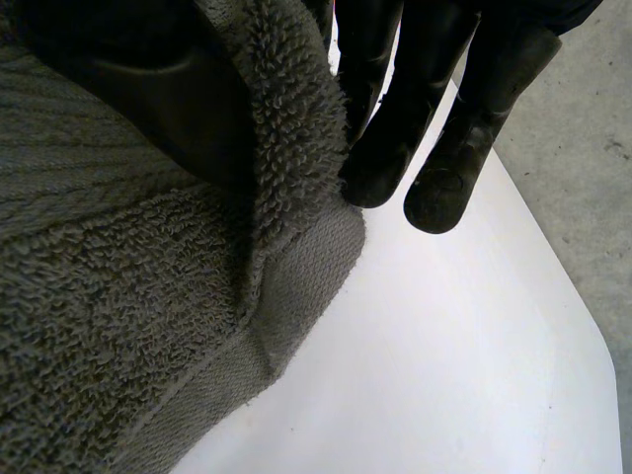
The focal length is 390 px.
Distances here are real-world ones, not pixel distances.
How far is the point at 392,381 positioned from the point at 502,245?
8.84 inches

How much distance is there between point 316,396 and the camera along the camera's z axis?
0.459 feet

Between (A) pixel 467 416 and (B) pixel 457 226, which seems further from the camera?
(B) pixel 457 226

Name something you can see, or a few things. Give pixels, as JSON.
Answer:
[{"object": "towel", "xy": [119, 297]}]

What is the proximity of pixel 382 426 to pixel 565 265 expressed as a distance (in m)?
0.444

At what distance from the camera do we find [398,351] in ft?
0.593

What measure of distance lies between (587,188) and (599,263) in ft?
0.310

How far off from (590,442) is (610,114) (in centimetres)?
33.1

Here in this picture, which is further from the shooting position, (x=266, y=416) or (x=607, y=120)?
(x=607, y=120)

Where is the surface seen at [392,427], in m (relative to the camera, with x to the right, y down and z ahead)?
(0.033, 0.080, 0.160)

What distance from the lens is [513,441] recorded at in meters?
0.221

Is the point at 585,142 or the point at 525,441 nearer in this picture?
the point at 525,441

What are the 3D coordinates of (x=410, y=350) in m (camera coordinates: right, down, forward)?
(0.047, 0.056, 0.187)

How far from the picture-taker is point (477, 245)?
0.980 ft

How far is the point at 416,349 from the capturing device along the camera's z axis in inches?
7.53

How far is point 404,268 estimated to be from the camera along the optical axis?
211mm

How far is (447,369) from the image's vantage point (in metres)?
0.203

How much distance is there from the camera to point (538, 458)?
23.6cm
